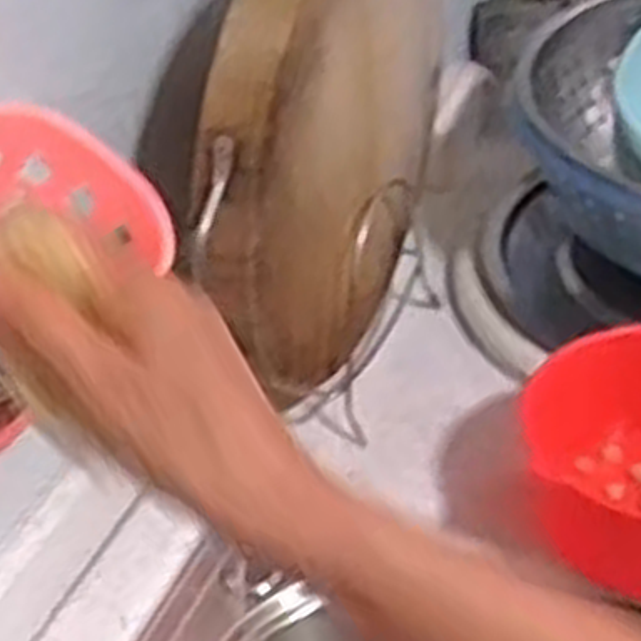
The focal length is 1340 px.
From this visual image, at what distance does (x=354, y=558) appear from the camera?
1.212 ft

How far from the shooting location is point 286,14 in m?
0.709

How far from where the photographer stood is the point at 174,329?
401 millimetres

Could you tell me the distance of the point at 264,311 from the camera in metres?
0.763

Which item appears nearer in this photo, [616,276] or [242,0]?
[242,0]

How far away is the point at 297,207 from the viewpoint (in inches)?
30.74

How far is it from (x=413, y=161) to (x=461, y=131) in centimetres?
26.1

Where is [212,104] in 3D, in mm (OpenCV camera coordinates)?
(-57, -114, 714)

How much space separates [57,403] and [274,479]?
0.236 feet

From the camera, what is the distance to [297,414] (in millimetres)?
937

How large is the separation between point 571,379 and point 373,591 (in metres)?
0.443

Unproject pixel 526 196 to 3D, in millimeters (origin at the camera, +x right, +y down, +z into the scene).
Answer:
(157, -95, 1049)

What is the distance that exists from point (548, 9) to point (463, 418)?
1.389ft

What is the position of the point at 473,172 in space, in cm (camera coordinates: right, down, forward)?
(13.3, -12.9, 120.0)

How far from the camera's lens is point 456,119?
1187mm

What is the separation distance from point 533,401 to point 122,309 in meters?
0.433

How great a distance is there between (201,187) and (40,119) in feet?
0.421

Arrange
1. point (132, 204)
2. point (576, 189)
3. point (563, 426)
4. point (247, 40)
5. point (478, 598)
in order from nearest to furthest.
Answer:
point (478, 598) → point (132, 204) → point (247, 40) → point (563, 426) → point (576, 189)

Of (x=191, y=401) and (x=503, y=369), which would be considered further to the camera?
(x=503, y=369)

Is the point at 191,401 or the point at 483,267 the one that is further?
the point at 483,267

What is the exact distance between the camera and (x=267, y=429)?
15.41 inches

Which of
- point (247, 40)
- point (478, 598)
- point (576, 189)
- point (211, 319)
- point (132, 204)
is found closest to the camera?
point (478, 598)

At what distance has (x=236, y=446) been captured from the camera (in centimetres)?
38.1
